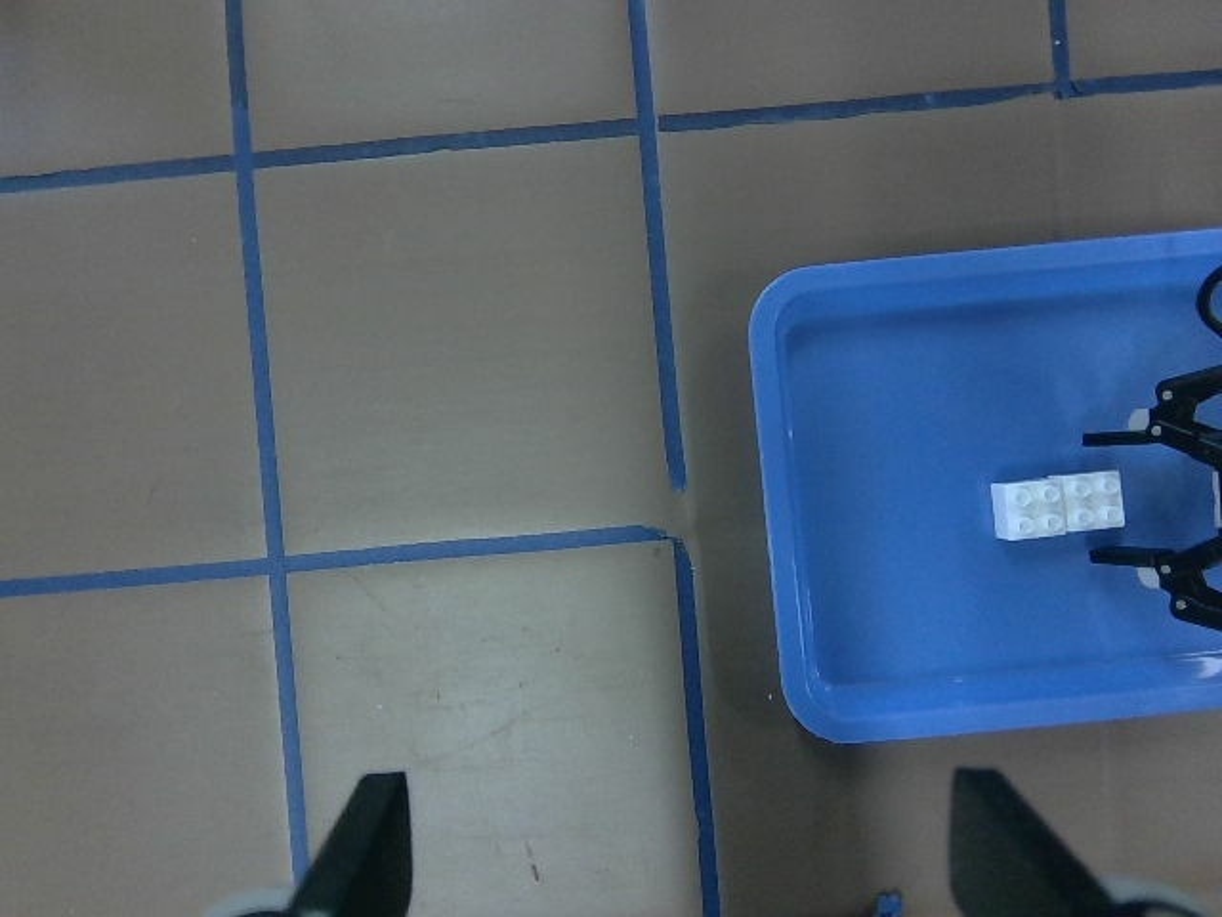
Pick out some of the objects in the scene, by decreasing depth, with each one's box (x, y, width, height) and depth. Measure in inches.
blue plastic tray: [750, 231, 472, 510]; 20.5 in
white toy brick: [991, 480, 74, 61]; 19.7 in
white toy brick: [1050, 470, 75, 63]; 19.6 in

